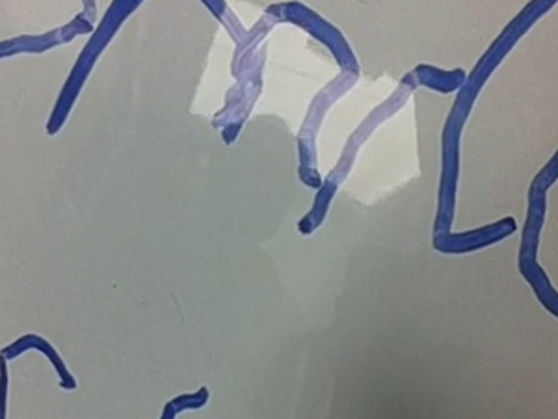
How far away from the viewer does the surface at [278, 12] sit in cm? No need to be exact. -> about 11 centimeters
Estimate how far from the lens the surface at [25, 317] is. Answer in cm. No need to be exact. -> about 14 centimeters
Checking: how far is the surface at [259, 351] from my camera right now in cm? No need to be exact. -> about 12 centimeters
Range to the surface at [348, 388] in cm? No need to be exact. -> about 12 centimeters
Estimate the distance from the camera to the surface at [281, 189]. Answer in cm. No need to be exact. -> about 12 centimeters
Could you estimate how far the surface at [144, 125] is from the camera in cm? No need to be exact. -> about 12 centimeters
So how far away from us is the surface at [38, 82] in this picture in cm? No need to be exact. -> about 13 centimeters
